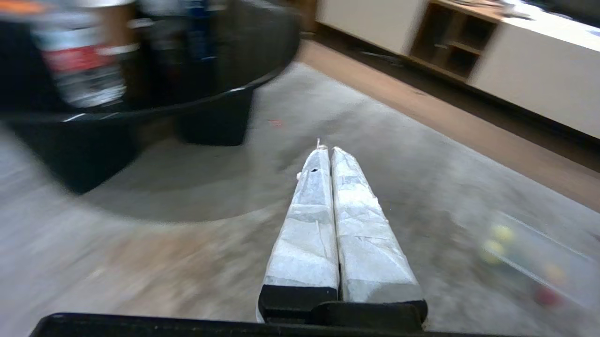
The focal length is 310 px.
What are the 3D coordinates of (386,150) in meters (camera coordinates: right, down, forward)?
(0.343, -0.087, 1.198)

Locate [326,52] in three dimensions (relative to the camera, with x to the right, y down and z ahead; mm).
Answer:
(156, -713, 1797)

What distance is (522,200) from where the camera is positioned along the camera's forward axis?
109.7 cm

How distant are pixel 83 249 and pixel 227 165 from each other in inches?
17.98

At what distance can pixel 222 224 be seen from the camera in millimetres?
861

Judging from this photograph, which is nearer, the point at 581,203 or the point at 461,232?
the point at 461,232

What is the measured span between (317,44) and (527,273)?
62.41 inches

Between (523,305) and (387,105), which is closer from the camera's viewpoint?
(523,305)

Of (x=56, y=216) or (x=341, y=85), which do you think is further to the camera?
(x=341, y=85)

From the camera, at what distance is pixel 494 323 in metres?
0.76

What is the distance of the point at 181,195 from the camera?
0.91m

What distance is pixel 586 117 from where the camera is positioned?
50.43 inches

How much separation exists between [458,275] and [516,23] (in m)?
1.13

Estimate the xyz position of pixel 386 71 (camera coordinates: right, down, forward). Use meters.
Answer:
(0.490, -0.572, 1.717)

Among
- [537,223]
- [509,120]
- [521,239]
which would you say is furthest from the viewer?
[509,120]

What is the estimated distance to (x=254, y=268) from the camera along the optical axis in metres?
0.78

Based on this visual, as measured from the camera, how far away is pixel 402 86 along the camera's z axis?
1.61m

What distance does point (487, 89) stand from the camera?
1.47m

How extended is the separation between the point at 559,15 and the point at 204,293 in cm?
195.1

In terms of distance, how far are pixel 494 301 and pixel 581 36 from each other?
1190 millimetres

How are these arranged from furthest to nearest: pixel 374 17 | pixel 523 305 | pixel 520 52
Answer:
pixel 374 17 > pixel 520 52 > pixel 523 305

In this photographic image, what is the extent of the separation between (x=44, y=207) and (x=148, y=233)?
12.07 inches

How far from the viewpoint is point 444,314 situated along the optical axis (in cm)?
75.8
